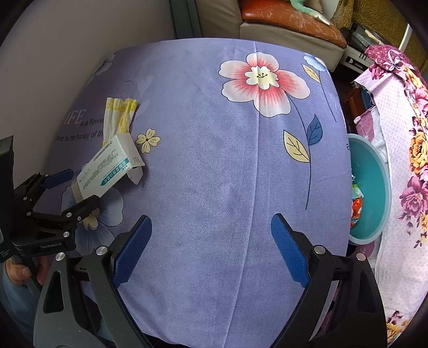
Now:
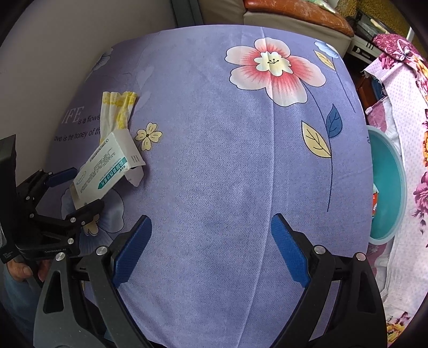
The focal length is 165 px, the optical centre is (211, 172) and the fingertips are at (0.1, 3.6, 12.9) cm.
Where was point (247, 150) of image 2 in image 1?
[234, 155]
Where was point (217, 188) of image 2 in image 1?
[207, 187]
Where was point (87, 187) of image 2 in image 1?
[89, 184]
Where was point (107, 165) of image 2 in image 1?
[111, 165]
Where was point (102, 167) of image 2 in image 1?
[105, 166]
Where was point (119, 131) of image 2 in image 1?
[122, 135]
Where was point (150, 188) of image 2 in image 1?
[148, 186]
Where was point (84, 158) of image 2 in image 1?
[86, 158]
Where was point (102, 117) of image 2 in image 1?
[105, 121]
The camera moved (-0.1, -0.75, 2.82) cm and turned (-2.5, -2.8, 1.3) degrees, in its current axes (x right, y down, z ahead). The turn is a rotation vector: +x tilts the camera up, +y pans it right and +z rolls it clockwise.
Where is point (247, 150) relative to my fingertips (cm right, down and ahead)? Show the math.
In image 1: (234, 155)
Lens distortion: small
Corrected for the turn = (234, 155) rotated by (2.5, 2.8, -1.3) degrees = (242, 147)
Parallax in x = 242 - 247 = -5 px, too small to triangulate
Depth ≈ 18.1 cm
Right of the camera = (x - centre x) · depth / focal length = (247 - 211) · 18.1 / 165 = 3.9 cm
Down from the camera = (y - centre y) · depth / focal length = (150 - 172) · 18.1 / 165 = -2.4 cm
Offset = (right, down, depth) - fingertips = (3.9, -2.4, 18.1) - (0.1, 3.6, 12.9) = (3.8, -6.0, 5.2) cm
Between the fingers? no
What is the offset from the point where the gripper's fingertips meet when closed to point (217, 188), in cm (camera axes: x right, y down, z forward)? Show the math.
In image 1: (207, 187)
Lens distortion: small
Corrected for the turn = (207, 187) rotated by (2.5, 2.8, -1.3) degrees = (215, 180)
Parallax in y = 180 - 188 = -8 px, too small to triangulate
Depth ≈ 17.6 cm
Right of the camera = (x - centre x) · depth / focal length = (217 - 211) · 17.6 / 165 = 0.6 cm
Down from the camera = (y - centre y) · depth / focal length = (188 - 172) · 17.6 / 165 = 1.7 cm
Offset = (right, down, depth) - fingertips = (0.6, 1.7, 17.6) - (0.1, 3.6, 12.9) = (0.5, -1.9, 4.7) cm
Between the fingers? no
